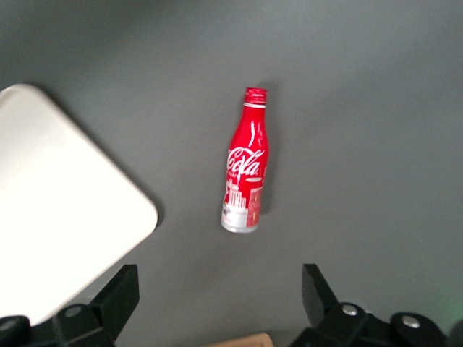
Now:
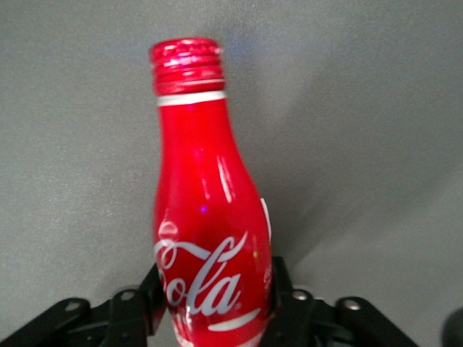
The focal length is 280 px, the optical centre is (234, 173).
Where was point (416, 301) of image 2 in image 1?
[313, 208]
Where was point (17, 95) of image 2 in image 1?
[188, 89]
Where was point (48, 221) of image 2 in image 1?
[181, 137]
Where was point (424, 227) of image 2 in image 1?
[321, 177]
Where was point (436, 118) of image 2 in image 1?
[332, 135]
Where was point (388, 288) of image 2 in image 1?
[303, 199]
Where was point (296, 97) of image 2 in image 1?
[284, 115]
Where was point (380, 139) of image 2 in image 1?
[311, 137]
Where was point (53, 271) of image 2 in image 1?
[175, 157]
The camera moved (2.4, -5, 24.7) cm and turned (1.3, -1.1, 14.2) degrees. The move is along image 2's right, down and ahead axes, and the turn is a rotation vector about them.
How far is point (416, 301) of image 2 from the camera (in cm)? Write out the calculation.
Match in image 1: (313, 208)
Lens distortion: small
Corrected for the turn = (313, 208) rotated by (-1.3, 1.1, -14.2) degrees = (326, 193)
Parallax in y = 193 - 301 = -108 px
Pixels from centre = 193 - 173 = 20 px
Depth = (focal length * move down - pixels from centre * move ahead) / parallax = (280 * (-5) - 20 * 24.7) / (-108) = (-1400 - 494) / (-108) = -1894 / (-108) = 17.5 cm
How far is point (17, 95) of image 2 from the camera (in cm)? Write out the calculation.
Match in image 1: (188, 89)
Lens distortion: small
Corrected for the turn = (188, 89) rotated by (-1.3, 1.1, -14.2) degrees = (175, 109)
Parallax in x = 175 - 17 = 158 px
Pixels from centre = 175 - 234 = -59 px
Depth = (focal length * move right - pixels from centre * move ahead) / parallax = (280 * 2.4 - (-59) * 24.7) / 158 = (672 - (-1457.3)) / 158 = 2129.3 / 158 = 13.5 cm
